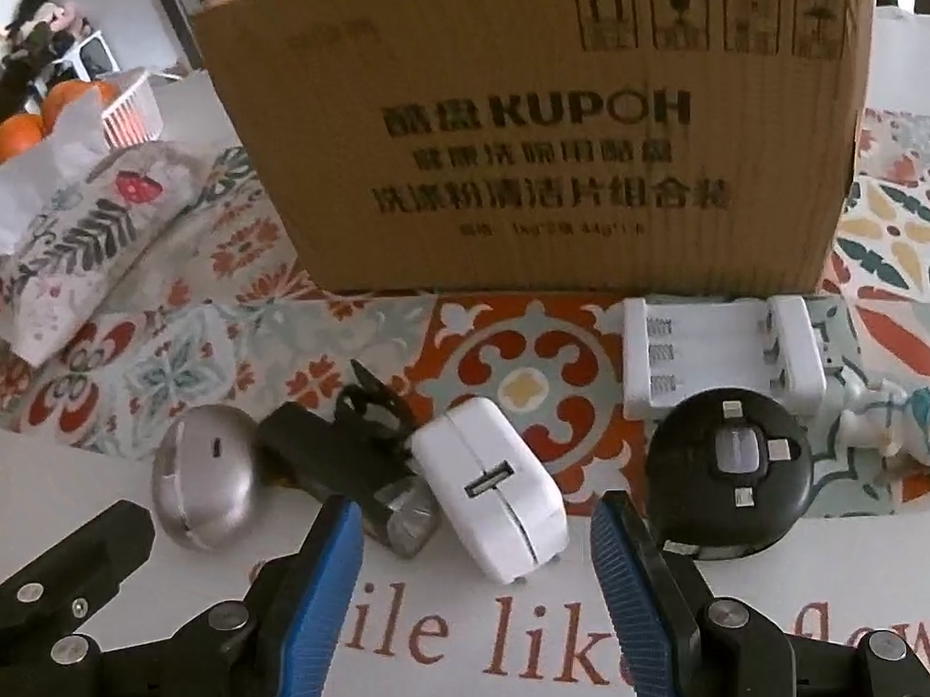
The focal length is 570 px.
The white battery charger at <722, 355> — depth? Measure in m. That's 0.196m.
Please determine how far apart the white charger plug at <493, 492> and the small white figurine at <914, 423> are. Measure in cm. Around 13.9cm.
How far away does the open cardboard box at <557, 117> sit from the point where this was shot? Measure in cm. 17.0cm.
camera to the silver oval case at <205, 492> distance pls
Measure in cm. The camera is 18.4cm from the silver oval case at <205, 492>.
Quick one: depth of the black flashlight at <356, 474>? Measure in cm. It's about 17.6cm away.
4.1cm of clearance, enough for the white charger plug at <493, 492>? Yes.
